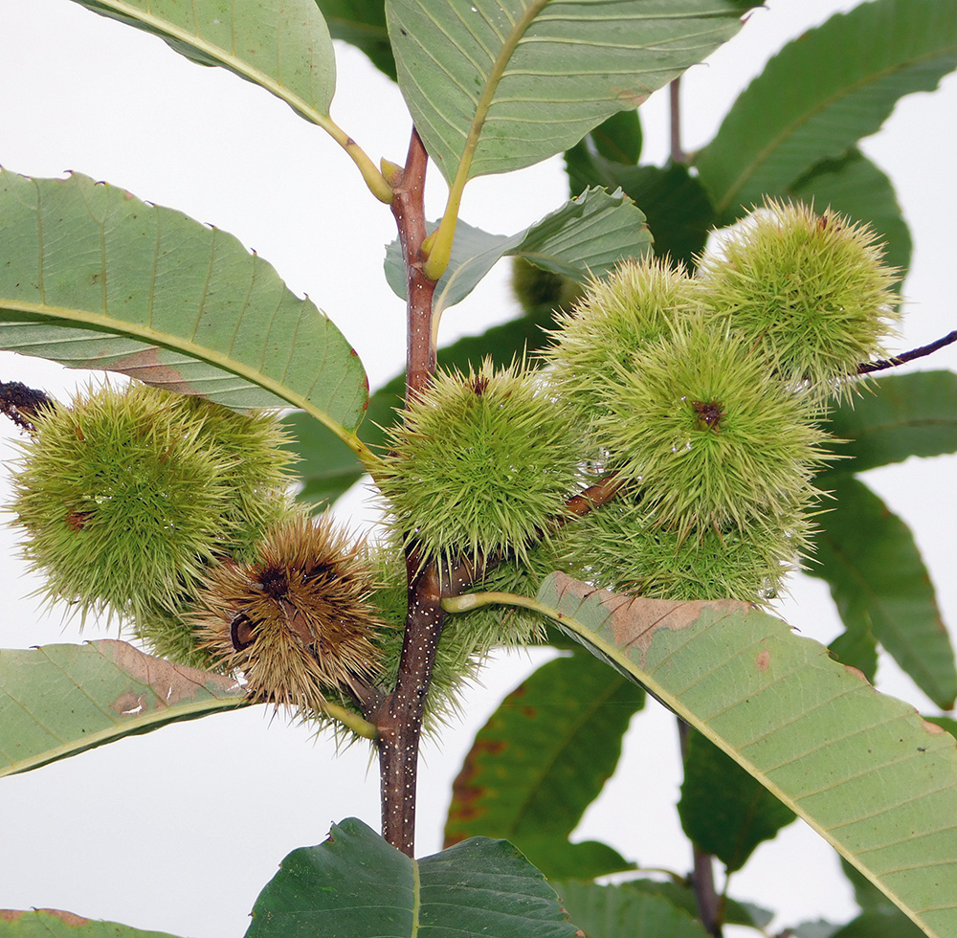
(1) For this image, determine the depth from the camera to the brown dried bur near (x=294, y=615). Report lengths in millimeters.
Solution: 421 millimeters
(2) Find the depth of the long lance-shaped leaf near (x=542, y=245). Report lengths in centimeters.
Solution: 49.6 centimeters
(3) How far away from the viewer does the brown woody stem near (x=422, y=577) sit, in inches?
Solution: 16.8 inches
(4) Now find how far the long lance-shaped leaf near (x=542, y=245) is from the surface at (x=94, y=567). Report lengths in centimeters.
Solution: 18.1 centimeters
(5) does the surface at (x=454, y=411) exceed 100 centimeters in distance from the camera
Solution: nope
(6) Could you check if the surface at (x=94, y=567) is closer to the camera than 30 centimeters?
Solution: nope
